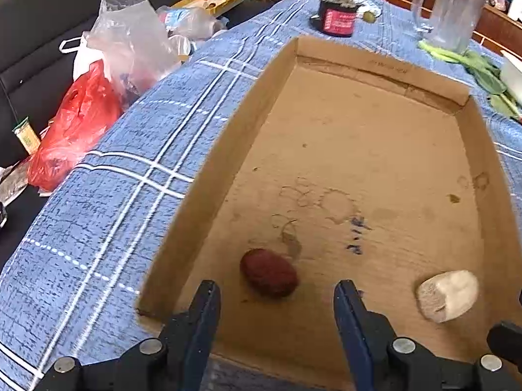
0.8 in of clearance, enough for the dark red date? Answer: Nope
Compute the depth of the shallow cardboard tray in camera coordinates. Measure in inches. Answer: Roughly 6.6 in
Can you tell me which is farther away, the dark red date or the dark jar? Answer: The dark jar
